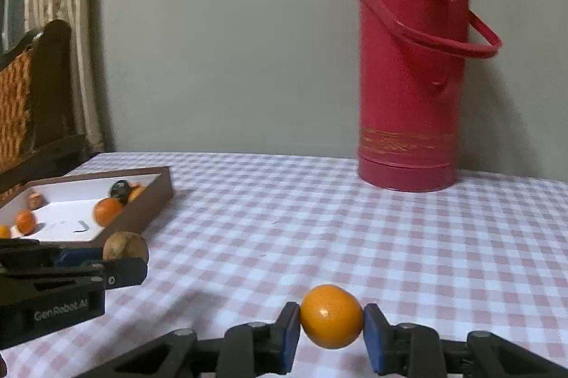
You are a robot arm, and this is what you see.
(1) Does the width of the smooth round orange fruit at x=331, y=315 exceed 6 centimeters? Answer in JSON.
Solution: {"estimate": false}
(2) depth of the brown box
Give it in centimeters. Answer in JSON.
Solution: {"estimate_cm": 39.1}
(3) Work out how far the smooth round orange fruit at x=331, y=315 is from the camera's viewpoint. Give it in centimeters. Answer in JSON.
Solution: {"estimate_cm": 13.2}
